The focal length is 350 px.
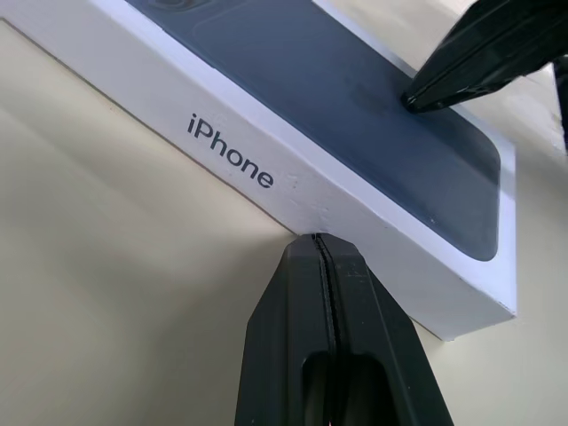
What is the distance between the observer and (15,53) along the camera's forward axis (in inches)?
3.83

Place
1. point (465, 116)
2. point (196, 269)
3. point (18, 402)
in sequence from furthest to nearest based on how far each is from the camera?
point (465, 116) → point (196, 269) → point (18, 402)

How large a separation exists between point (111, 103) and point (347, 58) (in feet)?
0.274

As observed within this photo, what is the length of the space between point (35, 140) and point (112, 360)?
0.059 m

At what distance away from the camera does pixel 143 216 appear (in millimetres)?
89

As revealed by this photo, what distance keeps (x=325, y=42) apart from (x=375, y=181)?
2.61 inches

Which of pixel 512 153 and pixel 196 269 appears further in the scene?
pixel 512 153

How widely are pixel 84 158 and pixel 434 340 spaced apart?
11.2cm

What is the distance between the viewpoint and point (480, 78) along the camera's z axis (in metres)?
0.116

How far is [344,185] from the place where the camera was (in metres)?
0.089

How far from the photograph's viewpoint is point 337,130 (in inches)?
3.94

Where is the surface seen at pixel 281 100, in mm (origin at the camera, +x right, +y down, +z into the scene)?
(-1, -31, 97)

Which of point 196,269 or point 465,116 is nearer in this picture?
point 196,269

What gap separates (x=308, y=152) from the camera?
9.0 centimetres

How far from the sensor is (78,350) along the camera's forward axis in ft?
0.230

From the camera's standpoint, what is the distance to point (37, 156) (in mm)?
87

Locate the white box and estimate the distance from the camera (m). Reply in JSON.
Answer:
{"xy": [293, 183], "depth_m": 0.093}

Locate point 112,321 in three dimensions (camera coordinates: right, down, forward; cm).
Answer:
(-3.7, 2.3, 7.5)
